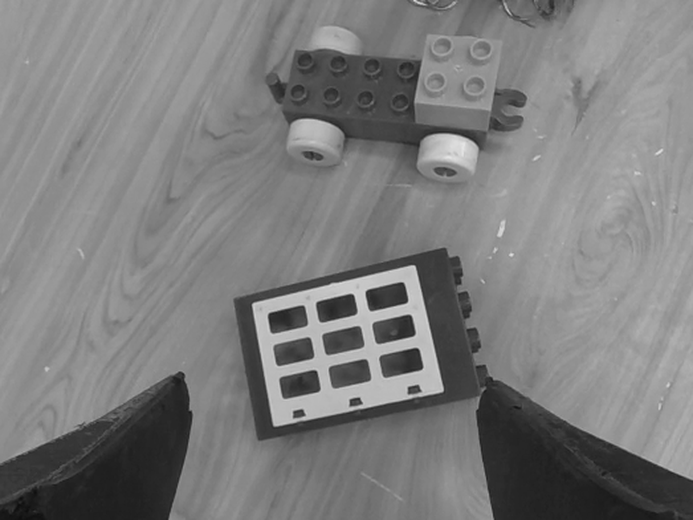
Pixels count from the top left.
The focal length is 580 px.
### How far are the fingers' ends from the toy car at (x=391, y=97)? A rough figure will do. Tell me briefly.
Around 0.16 meters to the toy car at (x=391, y=97).

